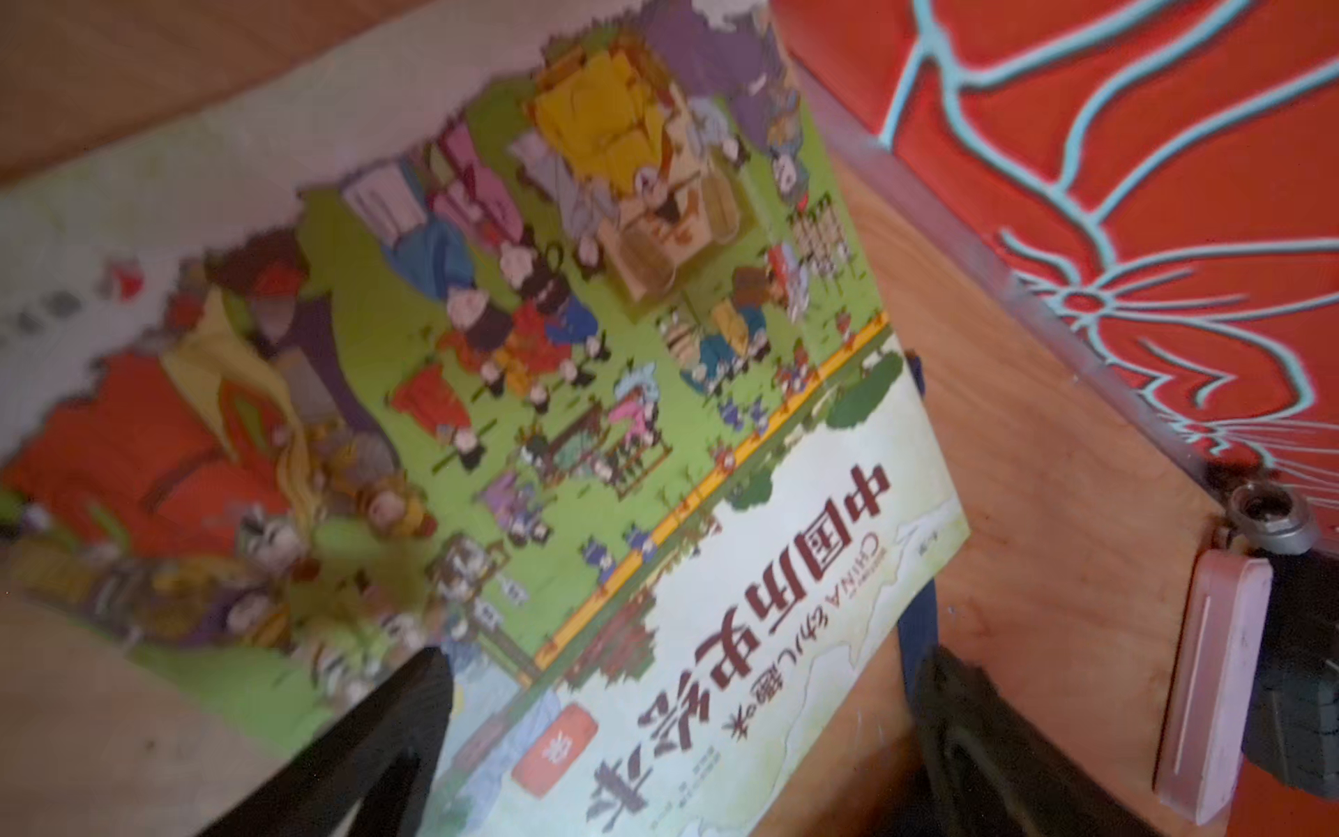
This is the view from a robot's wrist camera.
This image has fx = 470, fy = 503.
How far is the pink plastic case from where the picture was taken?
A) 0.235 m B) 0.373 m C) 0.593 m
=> B
